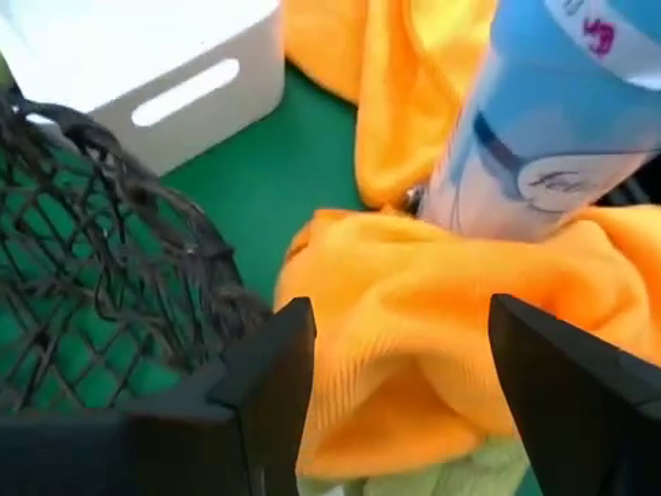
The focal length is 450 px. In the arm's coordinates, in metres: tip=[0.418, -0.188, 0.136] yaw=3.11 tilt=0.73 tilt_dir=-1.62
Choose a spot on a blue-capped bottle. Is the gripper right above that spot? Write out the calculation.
Blue-capped bottle: at (607, 70)
Spot straight below the gripper: (388, 345)
Offset right in the picture: about 0.042 m
Offset up in the picture: about 0.047 m
Picture right, in the arm's axes = (cos(yaw), sin(yaw)) = (cos(3.11), sin(3.11)) = (-1.000, 0.032)
Picture up, in the arm's axes = (-sin(yaw), cos(yaw)) = (-0.032, -1.000)
Move = offset right * picture right + offset up * picture up = 0.042 * (-1.000, 0.032) + 0.047 * (-0.032, -1.000) = (-0.044, -0.046) m
Goal = tip + move = (0.418, -0.188) + (-0.044, -0.046) = (0.374, -0.234) m
Distance to move = sqrt((-0.044)^2 + (-0.046)^2) = 0.064 m
Lined up (within 0.02 m)? 0.064 >= 0.02, so no
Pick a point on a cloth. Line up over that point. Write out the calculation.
Cloth: at (400, 280)
Spot straight below the gripper: (388, 345)
Offset right in the picture: about 0.004 m
Offset up in the picture: about 0.022 m
Picture right, in the arm's axes = (cos(yaw), sin(yaw)) = (cos(3.11), sin(3.11)) = (-1.000, 0.032)
Picture up, in the arm's axes = (-sin(yaw), cos(yaw)) = (-0.032, -1.000)
Move = offset right * picture right + offset up * picture up = 0.004 * (-1.000, 0.032) + 0.022 * (-0.032, -1.000) = (-0.005, -0.022) m
Goal = tip + move = (0.418, -0.188) + (-0.005, -0.022) = (0.413, -0.210) m
Distance to move = sqrt((-0.005)^2 + (-0.022)^2) = 0.023 m
Already lined up (within 0.02 m)? 0.023 >= 0.02, so no
